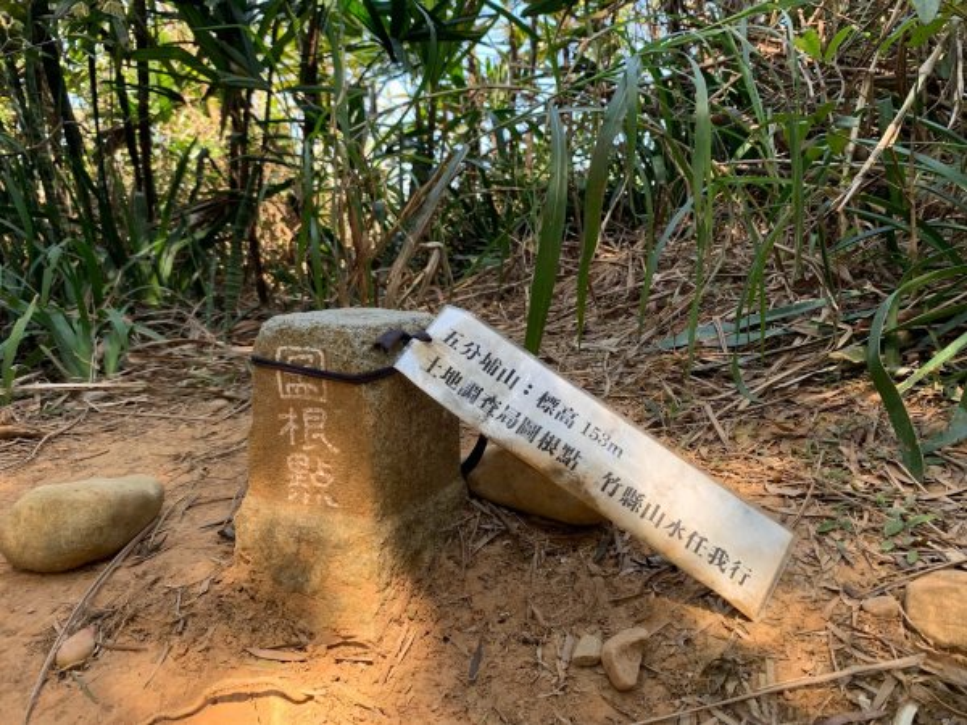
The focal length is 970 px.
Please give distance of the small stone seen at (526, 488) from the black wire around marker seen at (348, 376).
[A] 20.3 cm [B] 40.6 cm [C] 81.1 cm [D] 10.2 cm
A
